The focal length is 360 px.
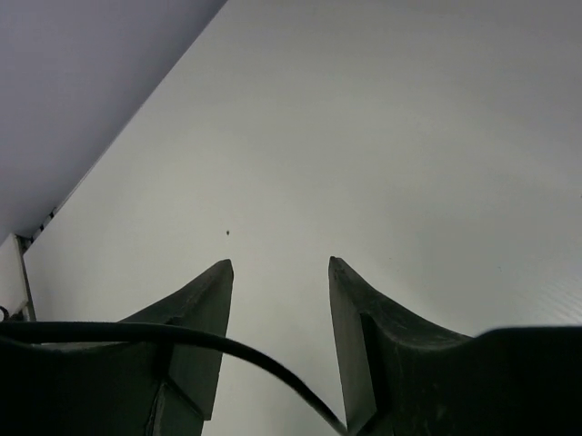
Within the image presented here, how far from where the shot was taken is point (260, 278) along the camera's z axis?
33.5 centimetres

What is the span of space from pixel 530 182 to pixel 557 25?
0.138 meters

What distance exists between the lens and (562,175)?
0.240 m

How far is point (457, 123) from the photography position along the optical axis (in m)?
0.292

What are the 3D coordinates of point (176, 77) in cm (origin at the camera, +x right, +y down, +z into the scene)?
(-18.1, -22.4, 55.8)

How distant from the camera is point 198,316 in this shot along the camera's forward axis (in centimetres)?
9.6

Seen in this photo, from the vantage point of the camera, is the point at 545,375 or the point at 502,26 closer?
the point at 545,375

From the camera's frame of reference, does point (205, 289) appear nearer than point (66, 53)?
Yes

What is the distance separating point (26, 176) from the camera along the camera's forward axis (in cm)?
60.0

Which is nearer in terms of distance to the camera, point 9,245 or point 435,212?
point 435,212

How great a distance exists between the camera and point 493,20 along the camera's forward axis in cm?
31.2

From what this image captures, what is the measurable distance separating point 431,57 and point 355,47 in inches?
3.52

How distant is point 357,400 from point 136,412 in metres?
0.051

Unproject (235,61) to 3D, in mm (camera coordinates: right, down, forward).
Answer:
(-79, -219, 491)

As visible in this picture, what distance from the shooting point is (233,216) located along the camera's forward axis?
1.256 ft

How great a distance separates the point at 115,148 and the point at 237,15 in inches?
11.02

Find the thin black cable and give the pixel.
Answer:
(135, 334)

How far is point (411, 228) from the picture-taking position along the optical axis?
0.279 m
